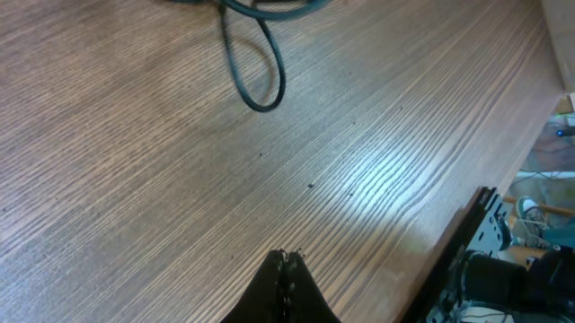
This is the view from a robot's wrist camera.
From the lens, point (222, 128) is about 258 mm away.
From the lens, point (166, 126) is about 236 mm away.
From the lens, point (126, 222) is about 222 mm away.
